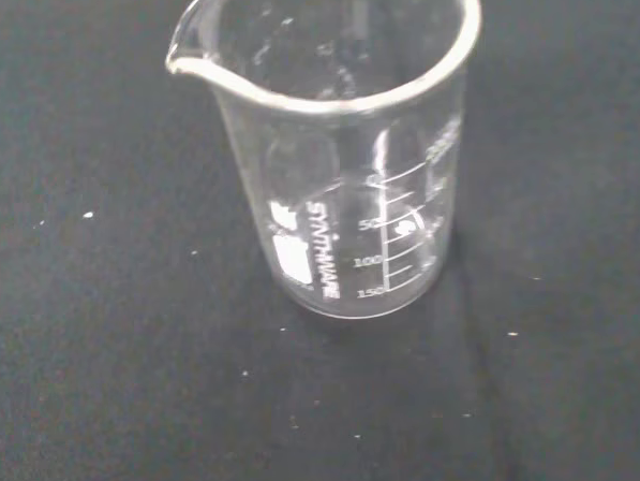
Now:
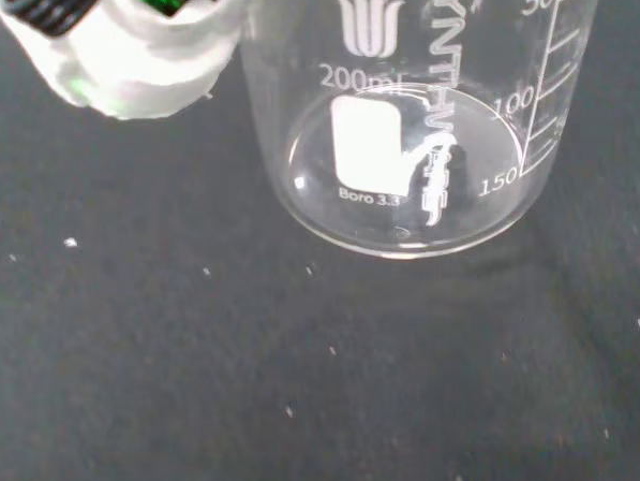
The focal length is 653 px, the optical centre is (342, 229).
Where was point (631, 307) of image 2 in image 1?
[509, 320]
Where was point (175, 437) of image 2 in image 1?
[161, 385]
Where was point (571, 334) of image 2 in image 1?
[460, 337]
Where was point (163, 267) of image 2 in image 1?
[160, 246]
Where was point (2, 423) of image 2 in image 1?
[35, 361]
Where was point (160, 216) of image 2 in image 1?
[160, 199]
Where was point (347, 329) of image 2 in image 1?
[296, 314]
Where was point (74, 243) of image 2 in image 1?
[91, 214]
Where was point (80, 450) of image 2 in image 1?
[92, 388]
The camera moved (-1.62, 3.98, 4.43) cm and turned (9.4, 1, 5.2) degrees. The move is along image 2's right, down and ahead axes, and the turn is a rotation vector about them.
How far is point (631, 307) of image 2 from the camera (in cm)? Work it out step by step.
Match in image 1: (509, 320)
Lens distortion: small
Corrected for the turn = (509, 320) rotated by (-9.4, -1, -5.2) degrees = (515, 416)
Disparity in x = 515 − 631 = -116 px
Pixels from centre = 515 − 342 = 173 px
Depth = (focal length × move right − pixels from centre × move ahead) ÷ disparity = (653 × (-1.62) − 173 × 4.43) ÷ (-116) = (-1057.86 − 766.39) ÷ (-116) = -1824.25 ÷ (-116) = 15.7 cm
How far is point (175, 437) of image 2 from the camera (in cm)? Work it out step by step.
Match in image 1: (161, 385)
Lens distortion: small
Corrected for the turn = (161, 385) rotated by (-9.4, -1, -5.2) degrees = (159, 523)
Disparity in y = 523 − 437 = 86 px
Pixels from centre = 523 − 229 = 294 px
Depth = (focal length × move down − pixels from centre × move ahead) ÷ disparity = (653 × 3.98 − 294 × 4.43) ÷ 86 = (2598.94 − 1302.42) ÷ 86 = 1296.52 ÷ 86 = 15.1 cm
